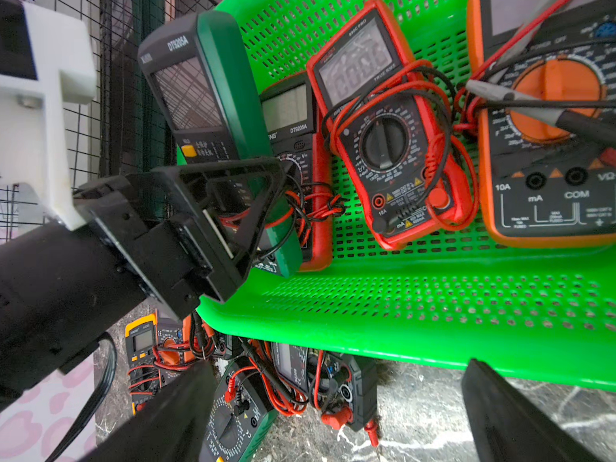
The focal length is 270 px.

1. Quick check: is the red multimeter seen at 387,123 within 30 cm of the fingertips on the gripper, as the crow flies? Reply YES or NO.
YES
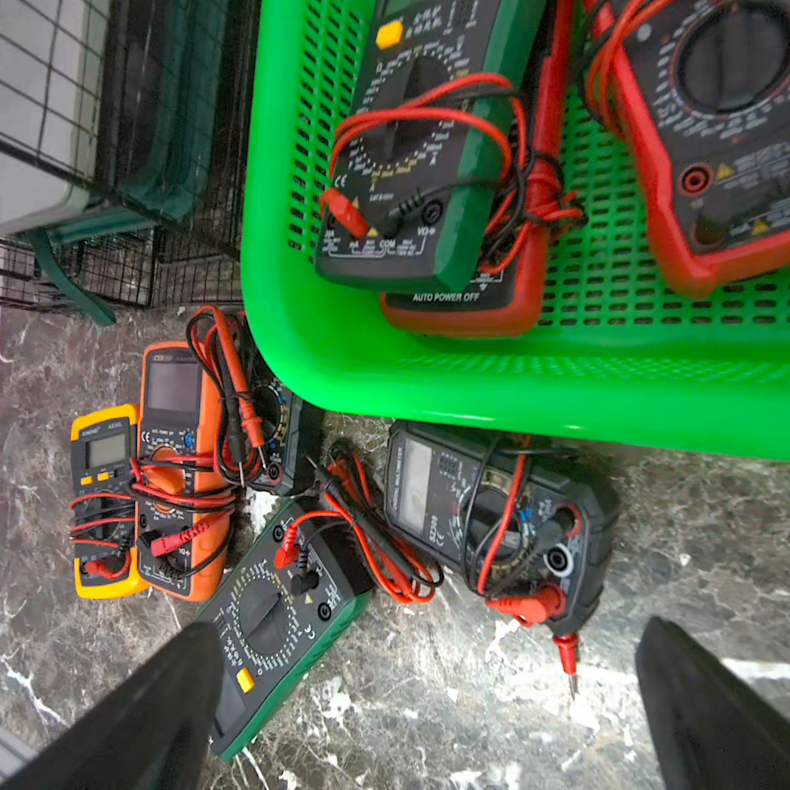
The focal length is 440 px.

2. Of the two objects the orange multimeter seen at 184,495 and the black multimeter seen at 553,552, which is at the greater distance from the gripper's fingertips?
the orange multimeter
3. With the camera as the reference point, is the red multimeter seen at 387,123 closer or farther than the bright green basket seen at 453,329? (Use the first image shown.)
farther
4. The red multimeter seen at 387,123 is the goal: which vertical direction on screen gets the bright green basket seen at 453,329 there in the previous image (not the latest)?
up
